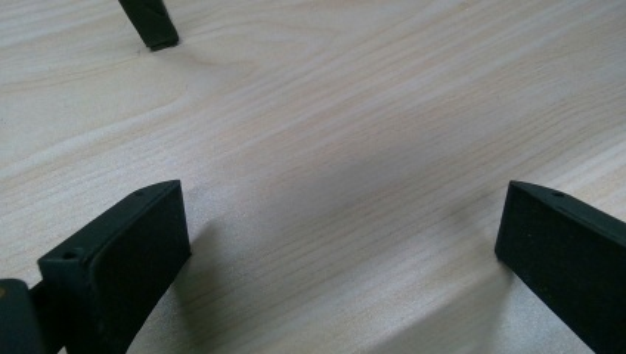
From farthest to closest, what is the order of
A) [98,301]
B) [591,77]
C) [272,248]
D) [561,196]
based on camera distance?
[591,77], [272,248], [561,196], [98,301]

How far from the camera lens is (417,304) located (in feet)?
0.32

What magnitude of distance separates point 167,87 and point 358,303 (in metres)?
0.11

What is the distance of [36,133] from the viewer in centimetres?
12.4

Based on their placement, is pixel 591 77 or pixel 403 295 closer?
pixel 403 295

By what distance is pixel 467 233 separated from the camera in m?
0.11

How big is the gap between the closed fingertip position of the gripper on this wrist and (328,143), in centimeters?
2.3

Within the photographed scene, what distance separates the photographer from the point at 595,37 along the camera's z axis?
0.504ft

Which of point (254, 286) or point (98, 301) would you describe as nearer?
point (98, 301)

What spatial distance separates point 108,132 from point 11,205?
4.0 cm

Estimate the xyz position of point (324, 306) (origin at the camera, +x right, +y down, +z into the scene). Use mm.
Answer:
(3, 39, 98)

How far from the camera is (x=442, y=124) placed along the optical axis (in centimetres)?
12.9

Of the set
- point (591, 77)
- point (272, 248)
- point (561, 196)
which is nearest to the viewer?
point (561, 196)

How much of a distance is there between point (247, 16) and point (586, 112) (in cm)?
15.7

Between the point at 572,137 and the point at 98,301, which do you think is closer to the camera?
the point at 98,301

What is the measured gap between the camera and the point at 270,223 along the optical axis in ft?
0.36

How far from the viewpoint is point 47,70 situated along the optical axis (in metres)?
0.14

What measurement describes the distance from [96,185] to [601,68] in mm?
217

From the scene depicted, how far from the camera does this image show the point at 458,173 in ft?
0.39

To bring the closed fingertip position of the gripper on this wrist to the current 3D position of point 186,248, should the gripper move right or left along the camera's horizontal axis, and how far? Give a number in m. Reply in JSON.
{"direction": "left", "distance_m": 0.050}

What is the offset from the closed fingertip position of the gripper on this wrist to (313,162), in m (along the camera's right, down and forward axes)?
(-0.009, -0.013, 0.007)

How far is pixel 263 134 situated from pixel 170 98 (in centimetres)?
4.3

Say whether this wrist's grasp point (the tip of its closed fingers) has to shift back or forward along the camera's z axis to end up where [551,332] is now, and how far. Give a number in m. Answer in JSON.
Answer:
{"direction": "back", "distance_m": 0.025}

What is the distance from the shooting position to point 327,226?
10.9 centimetres

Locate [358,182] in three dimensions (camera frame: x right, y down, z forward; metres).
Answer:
(0.016, 0.002, 0.117)

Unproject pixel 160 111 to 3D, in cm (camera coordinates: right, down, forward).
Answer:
(-6.2, -2.7, 12.9)

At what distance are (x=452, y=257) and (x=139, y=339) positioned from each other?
0.10 m
